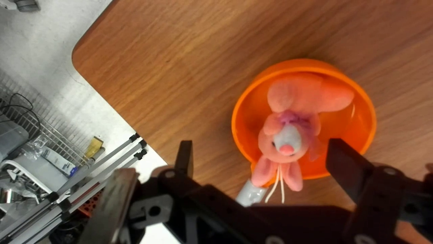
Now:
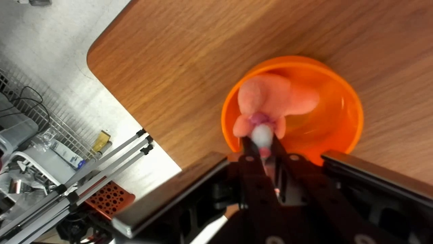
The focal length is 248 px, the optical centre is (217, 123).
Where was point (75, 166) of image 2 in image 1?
[68, 174]
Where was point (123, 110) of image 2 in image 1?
[115, 115]
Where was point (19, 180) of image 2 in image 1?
[9, 189]
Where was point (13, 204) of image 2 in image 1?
[3, 214]
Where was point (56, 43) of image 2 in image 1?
[46, 49]
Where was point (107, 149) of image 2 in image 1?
[99, 155]
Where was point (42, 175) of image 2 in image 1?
[34, 184]
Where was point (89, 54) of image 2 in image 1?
[74, 52]
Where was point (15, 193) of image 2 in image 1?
[6, 203]
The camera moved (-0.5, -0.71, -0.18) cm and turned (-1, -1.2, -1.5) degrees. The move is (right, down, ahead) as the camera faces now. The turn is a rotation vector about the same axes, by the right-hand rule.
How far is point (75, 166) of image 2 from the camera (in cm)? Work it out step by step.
Same point in image 1: (68, 174)
Lens distortion: small
Corrected for the turn = (68, 174) rotated by (1, 1.2, 1.5) degrees = (74, 165)
Shift in x = 74 − 75 = -1 px, too small to triangulate
Depth ≈ 116.7 cm
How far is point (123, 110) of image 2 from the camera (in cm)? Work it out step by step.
Same point in image 1: (115, 115)
Lens distortion: small
Corrected for the turn = (115, 115) rotated by (1, 1.2, 1.5) degrees = (121, 108)
Shift in x = 121 − 123 = -2 px, too small to triangulate
Depth ≈ 112.3 cm
